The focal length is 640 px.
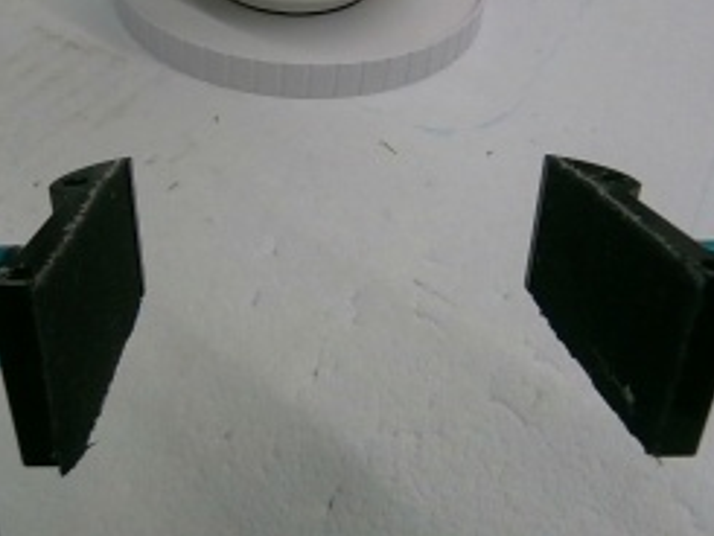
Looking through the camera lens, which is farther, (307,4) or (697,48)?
(697,48)

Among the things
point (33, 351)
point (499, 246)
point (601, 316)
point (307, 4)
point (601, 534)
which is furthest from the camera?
point (307, 4)

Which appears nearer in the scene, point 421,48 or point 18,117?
point 18,117

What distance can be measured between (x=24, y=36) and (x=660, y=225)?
0.824ft

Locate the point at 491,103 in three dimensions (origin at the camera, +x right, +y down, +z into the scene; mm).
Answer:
(51, -64, 249)

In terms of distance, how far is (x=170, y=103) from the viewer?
8.93 inches

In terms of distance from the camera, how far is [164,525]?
5.47 inches

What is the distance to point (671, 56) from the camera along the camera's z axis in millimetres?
285

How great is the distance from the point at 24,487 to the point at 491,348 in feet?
0.400

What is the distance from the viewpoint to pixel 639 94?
0.263 meters

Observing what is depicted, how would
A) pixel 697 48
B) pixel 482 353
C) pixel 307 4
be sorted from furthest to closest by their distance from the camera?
pixel 697 48 → pixel 307 4 → pixel 482 353

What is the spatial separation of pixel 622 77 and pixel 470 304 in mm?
143

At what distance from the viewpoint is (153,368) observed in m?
0.161

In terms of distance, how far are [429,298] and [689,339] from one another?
10.8cm

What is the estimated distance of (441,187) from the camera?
21.6cm

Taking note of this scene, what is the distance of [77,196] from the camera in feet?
0.289

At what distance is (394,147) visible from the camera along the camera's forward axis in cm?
22.6

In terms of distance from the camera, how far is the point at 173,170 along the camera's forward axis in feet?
0.676

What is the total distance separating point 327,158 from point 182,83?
68mm

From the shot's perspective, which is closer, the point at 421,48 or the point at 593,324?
the point at 593,324

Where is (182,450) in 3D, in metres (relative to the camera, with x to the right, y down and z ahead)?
(-0.042, 0.043, 0.149)

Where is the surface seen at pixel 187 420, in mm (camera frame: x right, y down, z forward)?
(-42, 38, 154)

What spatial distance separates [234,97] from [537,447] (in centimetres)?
15.7
